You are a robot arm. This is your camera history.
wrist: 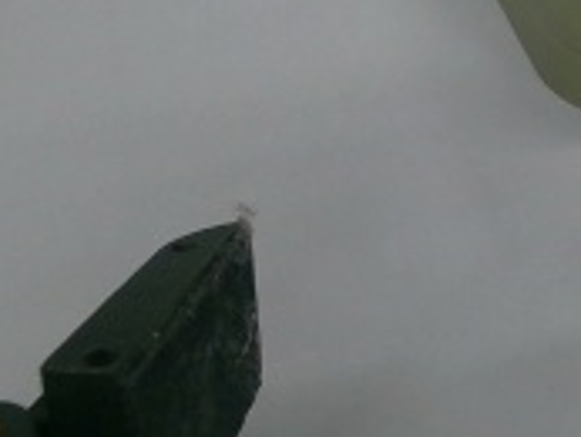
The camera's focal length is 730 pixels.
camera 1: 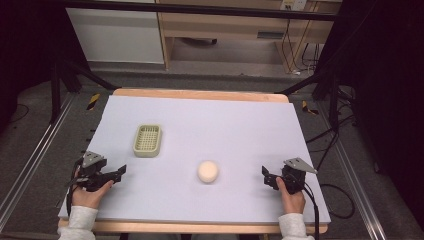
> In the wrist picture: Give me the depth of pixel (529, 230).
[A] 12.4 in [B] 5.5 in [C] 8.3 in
[B]
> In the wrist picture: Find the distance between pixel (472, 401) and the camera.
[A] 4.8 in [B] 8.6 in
[A]
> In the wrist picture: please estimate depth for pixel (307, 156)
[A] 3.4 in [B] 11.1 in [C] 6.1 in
[C]
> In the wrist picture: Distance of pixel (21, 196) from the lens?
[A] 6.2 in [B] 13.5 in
[A]
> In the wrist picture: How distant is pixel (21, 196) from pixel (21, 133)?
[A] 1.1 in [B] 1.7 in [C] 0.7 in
[C]
